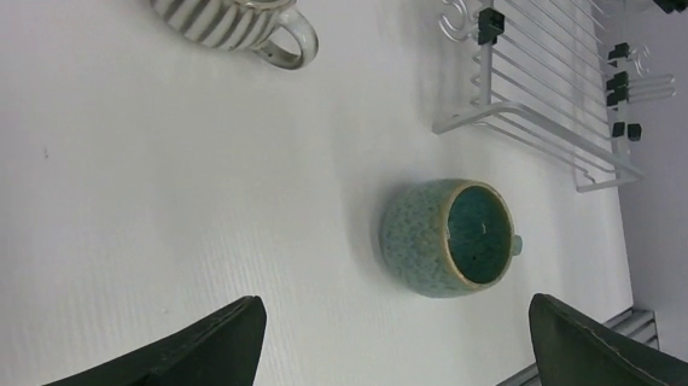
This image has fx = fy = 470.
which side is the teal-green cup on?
right

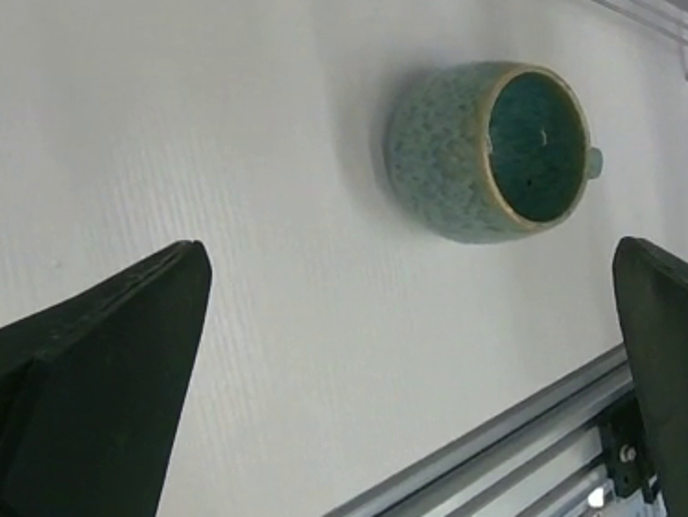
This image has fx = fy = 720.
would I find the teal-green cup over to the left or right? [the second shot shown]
right

